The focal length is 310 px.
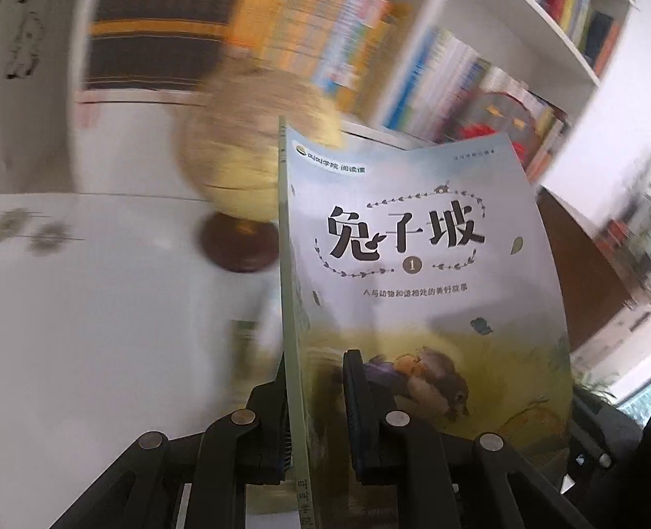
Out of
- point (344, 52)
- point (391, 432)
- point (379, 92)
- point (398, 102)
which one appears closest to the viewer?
point (391, 432)

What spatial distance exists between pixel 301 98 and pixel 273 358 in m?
0.269

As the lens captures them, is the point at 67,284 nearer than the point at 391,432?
No

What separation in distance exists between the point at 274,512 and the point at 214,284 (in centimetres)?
28.4

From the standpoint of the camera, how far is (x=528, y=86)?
0.609 metres

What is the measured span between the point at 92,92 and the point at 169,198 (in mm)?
236

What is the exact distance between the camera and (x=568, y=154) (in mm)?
568

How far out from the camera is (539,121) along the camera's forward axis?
54.4 centimetres

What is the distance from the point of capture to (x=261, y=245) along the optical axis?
1.445 feet

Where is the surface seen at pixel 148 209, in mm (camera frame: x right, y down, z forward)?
(-290, -93, 436)

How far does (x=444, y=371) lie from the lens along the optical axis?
0.126 meters

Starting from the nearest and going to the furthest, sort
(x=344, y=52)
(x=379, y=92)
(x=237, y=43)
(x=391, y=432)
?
(x=391, y=432) → (x=237, y=43) → (x=344, y=52) → (x=379, y=92)

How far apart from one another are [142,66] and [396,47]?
38.8cm

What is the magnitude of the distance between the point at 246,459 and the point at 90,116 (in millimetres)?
503

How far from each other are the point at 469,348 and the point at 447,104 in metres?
0.538

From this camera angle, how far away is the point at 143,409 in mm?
238

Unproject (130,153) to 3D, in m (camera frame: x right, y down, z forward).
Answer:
(-0.306, -0.181, 0.390)

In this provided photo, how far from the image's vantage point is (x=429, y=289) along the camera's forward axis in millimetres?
146

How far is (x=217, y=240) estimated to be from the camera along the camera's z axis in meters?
0.417

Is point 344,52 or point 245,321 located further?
point 344,52

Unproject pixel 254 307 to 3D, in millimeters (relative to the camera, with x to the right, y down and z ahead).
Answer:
(-91, 54, 380)

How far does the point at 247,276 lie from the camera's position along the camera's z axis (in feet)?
1.354

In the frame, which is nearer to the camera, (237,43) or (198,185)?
(198,185)
